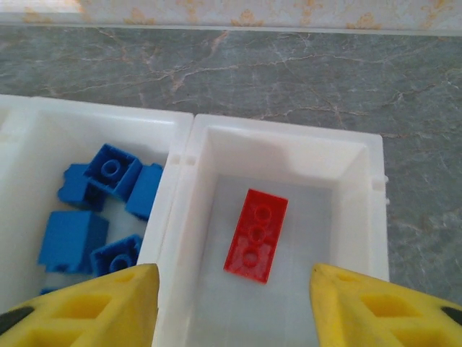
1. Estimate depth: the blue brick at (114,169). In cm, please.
I'd say 22.0 cm.
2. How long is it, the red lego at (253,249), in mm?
62 mm, roughly.
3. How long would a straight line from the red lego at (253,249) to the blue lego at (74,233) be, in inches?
It's about 5.1 in.
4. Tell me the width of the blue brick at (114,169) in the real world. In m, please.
About 0.036 m.
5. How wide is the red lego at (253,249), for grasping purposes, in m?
Close to 0.031 m.
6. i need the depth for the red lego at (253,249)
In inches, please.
8.1 in or so.
